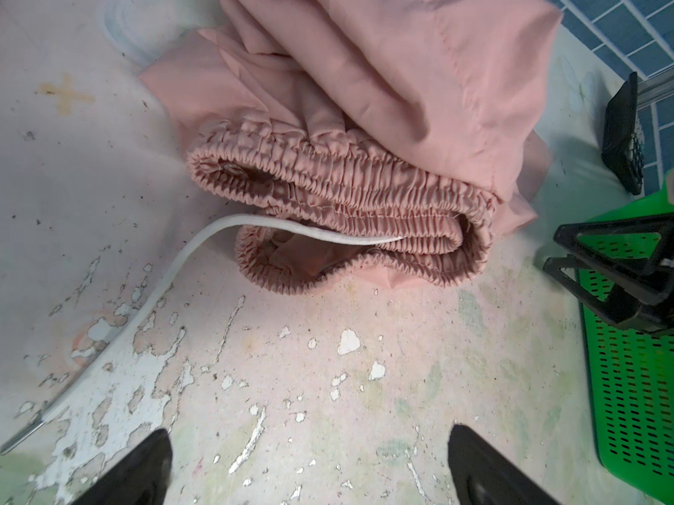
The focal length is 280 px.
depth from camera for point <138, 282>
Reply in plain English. 0.159 metres from the camera.
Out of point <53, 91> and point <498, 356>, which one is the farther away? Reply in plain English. Point <498, 356> is farther.
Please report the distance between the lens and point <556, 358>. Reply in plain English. Roughly 0.377 metres from the viewpoint.
